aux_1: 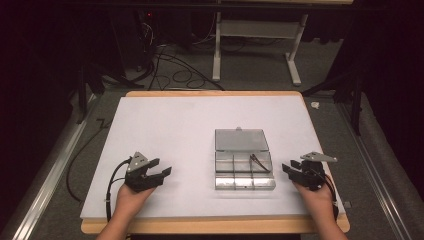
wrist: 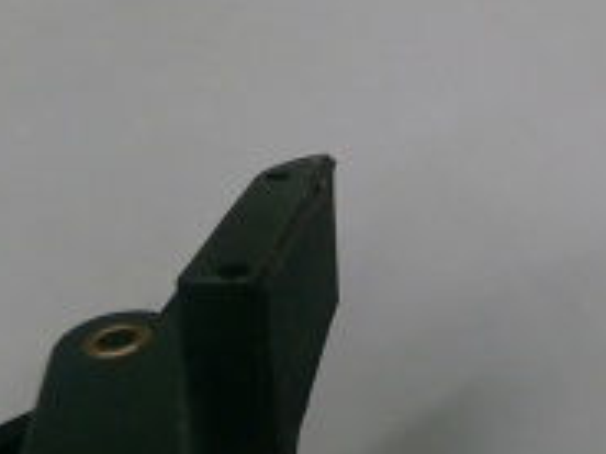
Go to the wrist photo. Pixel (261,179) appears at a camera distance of 3.8 inches.
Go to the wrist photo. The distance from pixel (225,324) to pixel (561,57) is 5.9 inches.
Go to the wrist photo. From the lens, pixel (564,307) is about 5.7 inches away.
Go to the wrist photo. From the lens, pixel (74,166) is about 6.9 inches away.
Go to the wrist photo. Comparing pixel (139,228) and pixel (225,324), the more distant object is pixel (139,228).
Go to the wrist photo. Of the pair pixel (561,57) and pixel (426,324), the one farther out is pixel (561,57).
